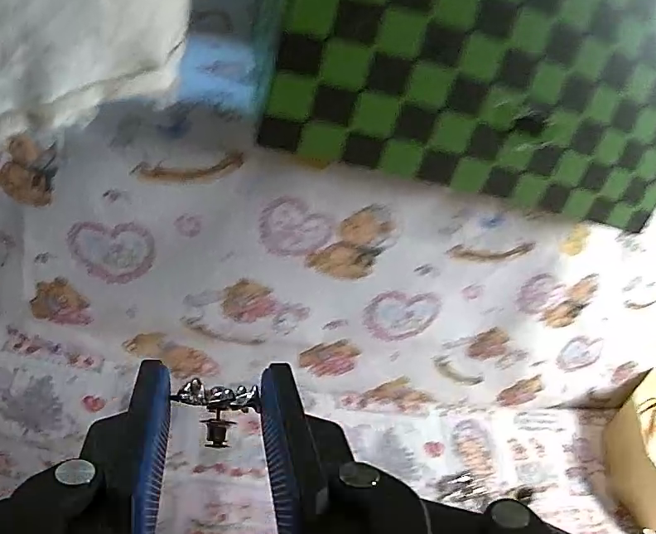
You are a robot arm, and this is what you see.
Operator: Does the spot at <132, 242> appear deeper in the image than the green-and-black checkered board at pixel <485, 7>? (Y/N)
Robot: Y
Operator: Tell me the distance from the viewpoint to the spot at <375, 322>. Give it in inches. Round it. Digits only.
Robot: 9
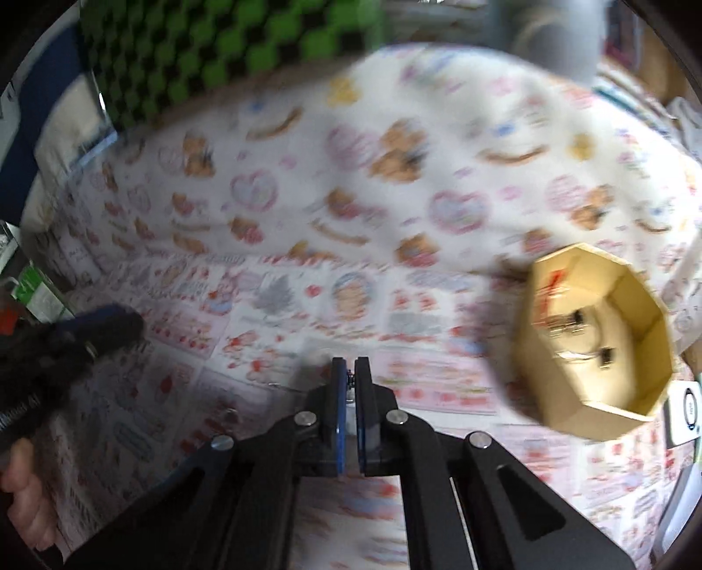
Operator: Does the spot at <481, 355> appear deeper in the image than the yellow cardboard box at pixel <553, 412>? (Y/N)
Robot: Y
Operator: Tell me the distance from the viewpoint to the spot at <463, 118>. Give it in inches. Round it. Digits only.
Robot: 4
